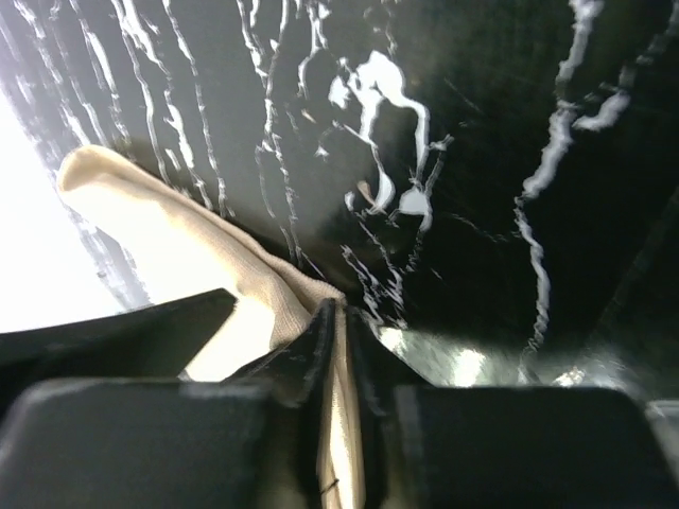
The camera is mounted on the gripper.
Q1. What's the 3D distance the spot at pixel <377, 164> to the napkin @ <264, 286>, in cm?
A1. About 8.2 cm

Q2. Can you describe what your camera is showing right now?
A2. My dark gripper is holding a folded cream-coloured cloth against a glossy black surface streaked with white liquid.

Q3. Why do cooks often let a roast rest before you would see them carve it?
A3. Resting helps the meat hold on to its juices when it is cut.

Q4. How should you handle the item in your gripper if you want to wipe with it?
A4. Grip firmly, press gently and evenly

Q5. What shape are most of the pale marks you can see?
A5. Long, thin, wavy streaks

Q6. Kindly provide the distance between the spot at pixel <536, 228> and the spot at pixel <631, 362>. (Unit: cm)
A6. About 3.4 cm

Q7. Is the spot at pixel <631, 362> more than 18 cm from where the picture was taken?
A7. No

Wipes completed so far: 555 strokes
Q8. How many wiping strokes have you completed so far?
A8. I have completed 555 strokes so far.

